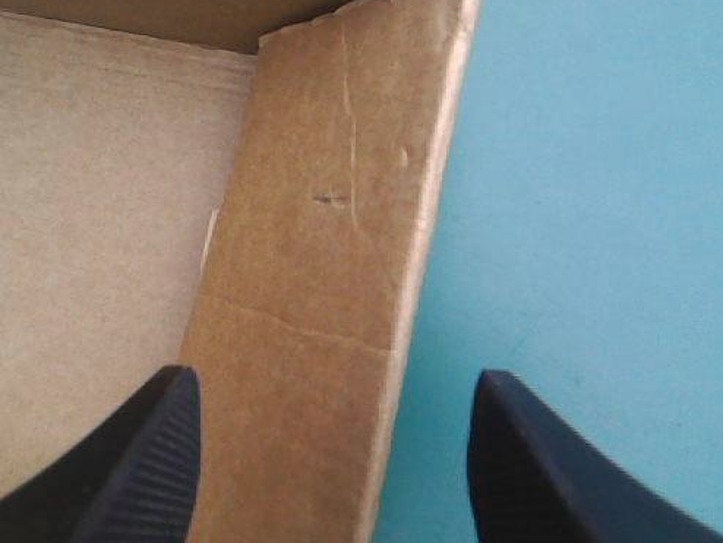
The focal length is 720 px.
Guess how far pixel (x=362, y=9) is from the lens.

18.8 cm

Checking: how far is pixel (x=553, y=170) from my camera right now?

25.5 cm

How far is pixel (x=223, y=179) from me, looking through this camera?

25.9 cm

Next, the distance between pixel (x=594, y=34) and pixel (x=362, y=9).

10.8 cm

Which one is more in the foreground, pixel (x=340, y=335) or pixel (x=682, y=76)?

Pixel (x=340, y=335)

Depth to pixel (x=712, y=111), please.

25.3 cm

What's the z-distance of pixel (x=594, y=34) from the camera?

25.7 cm

